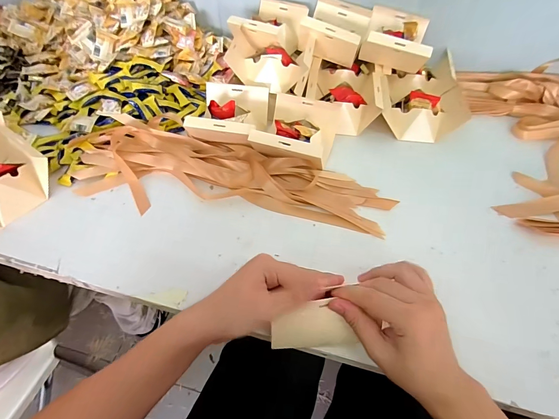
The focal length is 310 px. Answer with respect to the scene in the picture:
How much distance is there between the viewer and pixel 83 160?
54.3cm

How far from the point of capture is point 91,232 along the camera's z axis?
0.468 metres

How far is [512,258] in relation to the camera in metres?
0.453

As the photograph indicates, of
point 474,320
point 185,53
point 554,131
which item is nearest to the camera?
point 474,320

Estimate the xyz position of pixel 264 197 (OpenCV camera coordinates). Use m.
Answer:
(-0.024, -0.020, 0.503)

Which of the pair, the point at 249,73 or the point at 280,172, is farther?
the point at 249,73

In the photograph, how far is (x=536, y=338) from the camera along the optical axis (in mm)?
386

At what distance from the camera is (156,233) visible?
0.473 meters

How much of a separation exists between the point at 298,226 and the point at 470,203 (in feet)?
0.966

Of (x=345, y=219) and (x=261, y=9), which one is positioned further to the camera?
(x=261, y=9)

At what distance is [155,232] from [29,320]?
36.4cm

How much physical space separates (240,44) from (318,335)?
56.8cm

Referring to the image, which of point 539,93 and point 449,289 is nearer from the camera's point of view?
point 449,289

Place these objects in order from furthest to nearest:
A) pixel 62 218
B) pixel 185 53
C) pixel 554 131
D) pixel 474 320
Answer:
1. pixel 185 53
2. pixel 554 131
3. pixel 62 218
4. pixel 474 320

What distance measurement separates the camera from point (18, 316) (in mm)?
578

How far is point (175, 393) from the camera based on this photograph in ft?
3.164

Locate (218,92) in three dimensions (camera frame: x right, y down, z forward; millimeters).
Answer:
(-122, -234, 614)

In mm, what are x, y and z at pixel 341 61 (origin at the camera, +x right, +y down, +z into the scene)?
(135, -324, 674)

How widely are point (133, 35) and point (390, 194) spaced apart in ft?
2.048

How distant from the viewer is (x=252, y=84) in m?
0.607

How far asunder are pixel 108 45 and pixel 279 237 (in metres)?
0.600

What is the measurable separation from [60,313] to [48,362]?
0.317ft

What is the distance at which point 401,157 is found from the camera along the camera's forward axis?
593 millimetres
